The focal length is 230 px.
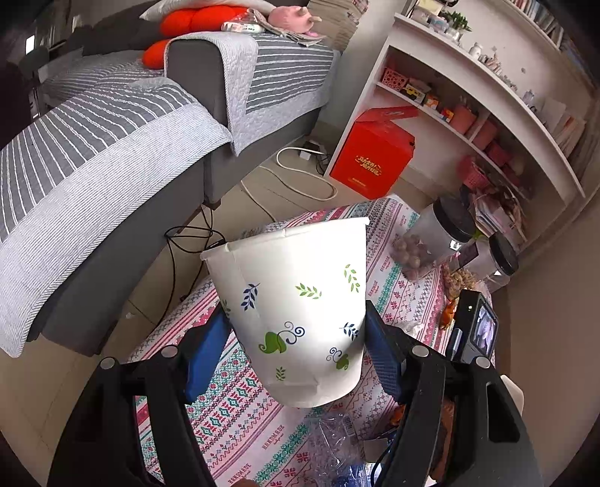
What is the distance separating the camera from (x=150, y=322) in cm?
47.1

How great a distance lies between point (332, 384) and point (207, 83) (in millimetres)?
533

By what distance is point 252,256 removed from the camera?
8.3 cm

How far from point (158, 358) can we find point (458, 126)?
1.194 m

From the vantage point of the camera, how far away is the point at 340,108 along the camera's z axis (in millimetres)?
1012

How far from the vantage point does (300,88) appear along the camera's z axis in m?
0.667

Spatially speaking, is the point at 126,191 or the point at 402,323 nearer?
the point at 126,191

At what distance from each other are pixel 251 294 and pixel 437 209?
0.359 meters

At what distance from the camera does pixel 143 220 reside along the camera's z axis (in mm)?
405

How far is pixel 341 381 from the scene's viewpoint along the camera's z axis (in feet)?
0.340

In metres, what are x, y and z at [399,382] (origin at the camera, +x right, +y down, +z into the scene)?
(0.036, 0.046, 0.063)

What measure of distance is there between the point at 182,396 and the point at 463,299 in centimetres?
25.9

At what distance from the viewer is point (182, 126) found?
349mm

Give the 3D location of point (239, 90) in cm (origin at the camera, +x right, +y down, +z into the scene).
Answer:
(-13.1, -36.7, 43.1)

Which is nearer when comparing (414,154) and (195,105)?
(195,105)

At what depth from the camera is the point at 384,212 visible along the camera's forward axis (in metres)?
0.509

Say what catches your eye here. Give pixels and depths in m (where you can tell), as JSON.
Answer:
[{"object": "white paper cup", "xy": [296, 311], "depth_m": 0.087}, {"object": "patterned tablecloth", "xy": [233, 416], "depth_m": 0.221}, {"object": "red box", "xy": [375, 157], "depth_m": 0.835}, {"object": "white shelf", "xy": [488, 105]}, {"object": "crushed clear plastic bottle", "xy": [334, 442]}, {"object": "grey sofa", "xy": [113, 150], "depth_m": 0.252}]

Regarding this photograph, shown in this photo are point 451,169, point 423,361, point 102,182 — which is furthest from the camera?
point 451,169
